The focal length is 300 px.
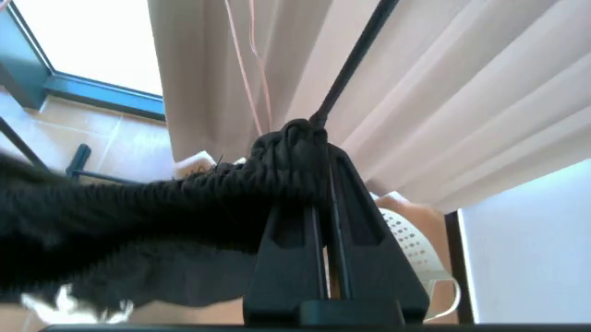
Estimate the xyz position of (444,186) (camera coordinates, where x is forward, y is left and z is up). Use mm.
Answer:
(1365, -680, -91)

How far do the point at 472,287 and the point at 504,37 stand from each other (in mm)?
1157

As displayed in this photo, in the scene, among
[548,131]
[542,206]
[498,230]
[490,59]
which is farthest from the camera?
[498,230]

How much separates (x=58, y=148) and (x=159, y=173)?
412mm

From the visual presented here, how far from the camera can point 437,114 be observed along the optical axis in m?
0.881

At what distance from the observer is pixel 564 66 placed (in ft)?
2.278

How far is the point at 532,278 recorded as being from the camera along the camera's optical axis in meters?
1.117

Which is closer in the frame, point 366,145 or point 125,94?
point 366,145

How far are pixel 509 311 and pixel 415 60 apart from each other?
109.6cm

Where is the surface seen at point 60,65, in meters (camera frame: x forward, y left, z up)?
(1.284, 1.014, 0.437)

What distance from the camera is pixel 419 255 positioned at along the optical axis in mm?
1171

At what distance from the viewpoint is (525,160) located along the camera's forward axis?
3.583ft

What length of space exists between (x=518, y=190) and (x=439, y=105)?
691 mm

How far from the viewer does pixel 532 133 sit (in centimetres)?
94.0

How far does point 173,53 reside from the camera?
0.806 meters

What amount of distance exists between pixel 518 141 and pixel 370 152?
1.573ft

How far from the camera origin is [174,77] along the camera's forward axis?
87.7 centimetres

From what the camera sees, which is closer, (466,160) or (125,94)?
(466,160)

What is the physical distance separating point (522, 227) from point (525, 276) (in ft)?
0.606

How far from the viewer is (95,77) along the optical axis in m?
1.327

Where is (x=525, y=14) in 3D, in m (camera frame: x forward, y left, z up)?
(0.595, -0.460, 0.305)

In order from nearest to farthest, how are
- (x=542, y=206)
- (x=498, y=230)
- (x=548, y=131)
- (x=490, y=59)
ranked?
(x=490, y=59) → (x=548, y=131) → (x=542, y=206) → (x=498, y=230)

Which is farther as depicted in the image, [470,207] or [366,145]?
[470,207]
